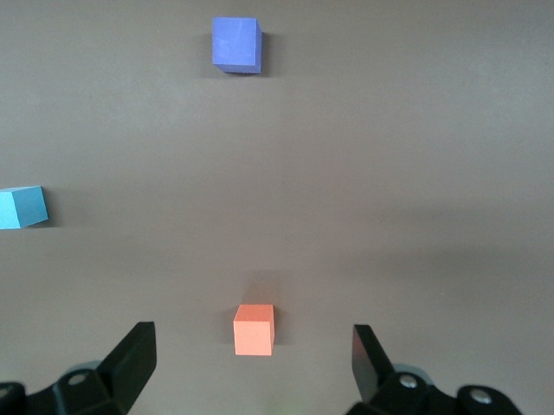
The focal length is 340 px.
- How much extra distance from the camera does the spot at pixel [28, 210] have compared with the spot at pixel [153, 354] (millimeters)?
- about 391 mm
- Could you estimate how far the spot at pixel [397, 73] is from the camera (millimeters)?
- about 502 mm
- The spot at pixel [356, 238] — depth (millimeters)?
- about 561 mm
- How much distance separates the camera from the spot at pixel [86, 36] (millimeters)?
- about 520 mm
- Distance from the spot at pixel [356, 238] to the spot at pixel [397, 73] (millimeters)?
- about 266 mm
- Quick one: depth of the spot at pixel [277, 122] (millimeters)?
- about 529 mm
- What depth does the camera see the spot at pixel [285, 282] at (millimeters)?
- about 587 mm
